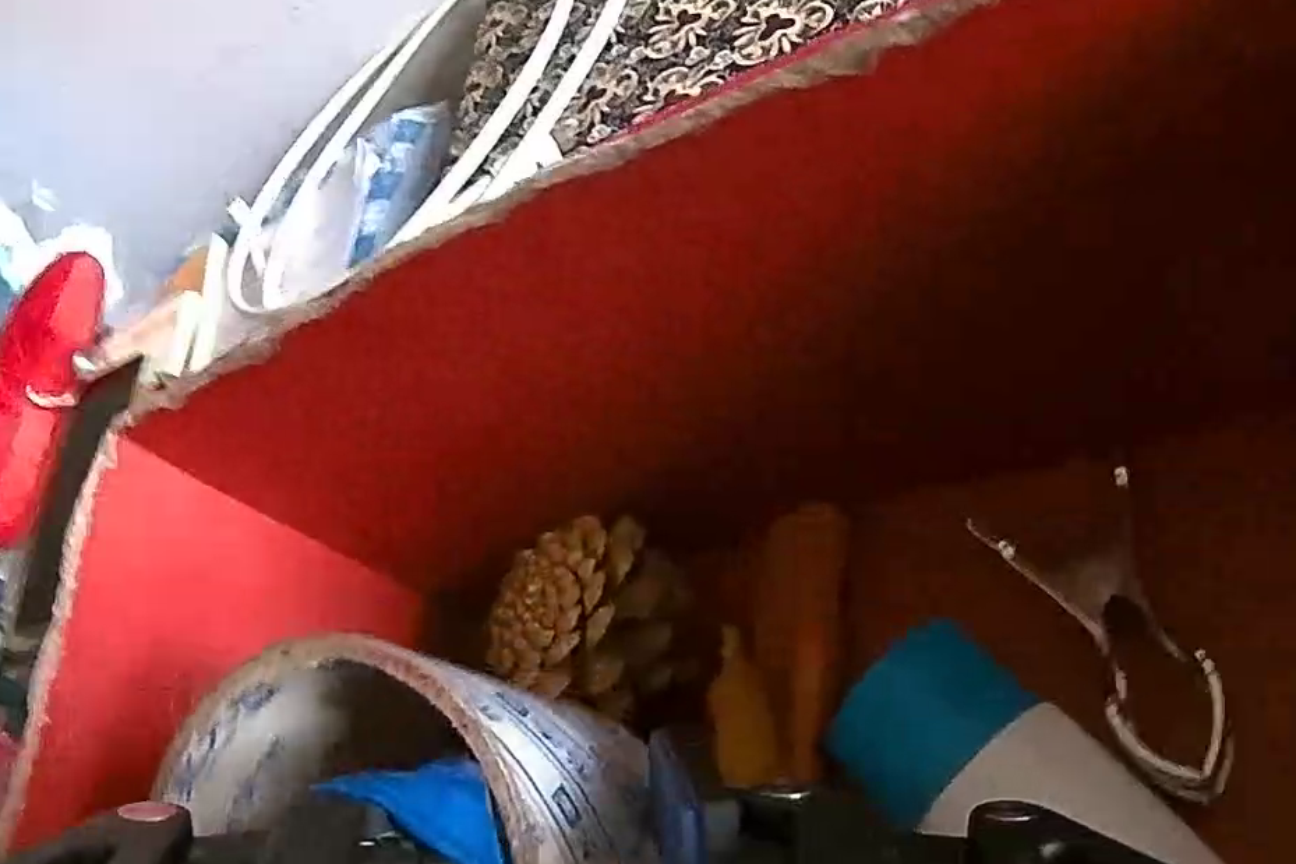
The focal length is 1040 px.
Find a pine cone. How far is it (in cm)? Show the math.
Location: (586, 606)
Edge pixels: (503, 579), (676, 636)
Size in the image = sqrt((676 - 503)^2 + (636 - 579)^2) = 182 px
Actual size ≈ 4.3 cm
Distance from the camera = focal length * actual size / size in the image = 1040 * 4.3 / 182 = 24.6 cm
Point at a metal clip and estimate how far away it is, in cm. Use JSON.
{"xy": [1098, 586], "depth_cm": 18.9}
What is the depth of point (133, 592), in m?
0.231
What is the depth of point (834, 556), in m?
0.234
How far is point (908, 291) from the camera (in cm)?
17.5
